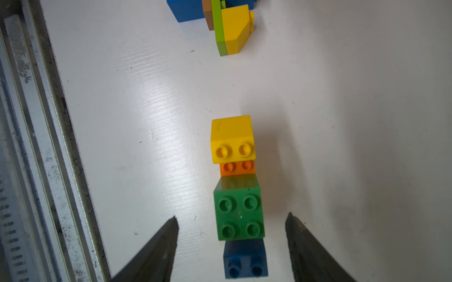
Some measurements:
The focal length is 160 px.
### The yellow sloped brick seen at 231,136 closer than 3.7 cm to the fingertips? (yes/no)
no

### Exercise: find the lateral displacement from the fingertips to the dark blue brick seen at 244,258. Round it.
1 cm to the right

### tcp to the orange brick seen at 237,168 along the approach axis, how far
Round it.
approximately 5 cm

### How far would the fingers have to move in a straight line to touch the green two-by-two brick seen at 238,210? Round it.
approximately 2 cm

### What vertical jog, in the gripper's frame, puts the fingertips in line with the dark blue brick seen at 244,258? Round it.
4 cm down

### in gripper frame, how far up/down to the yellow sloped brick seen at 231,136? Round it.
3 cm up

